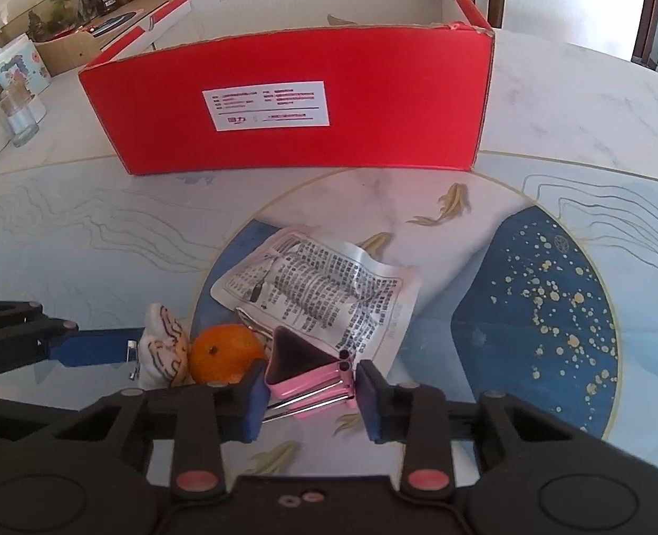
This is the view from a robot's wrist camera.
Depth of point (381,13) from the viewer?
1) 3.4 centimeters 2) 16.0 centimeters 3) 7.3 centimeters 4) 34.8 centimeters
4) 34.8 centimeters

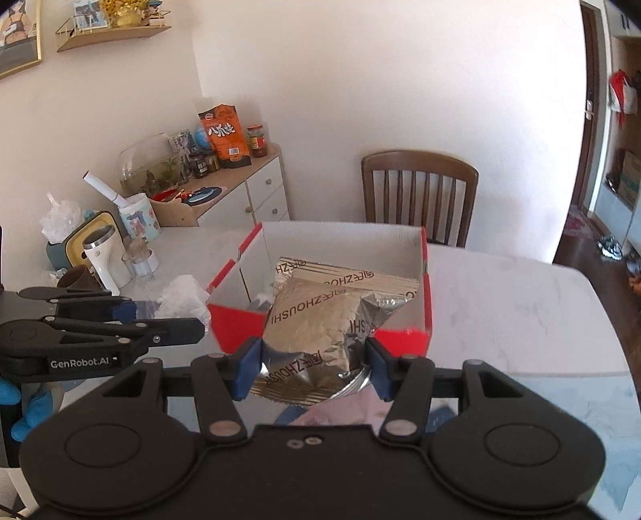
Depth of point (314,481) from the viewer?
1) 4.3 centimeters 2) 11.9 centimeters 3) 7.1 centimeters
1) 4.3 centimeters

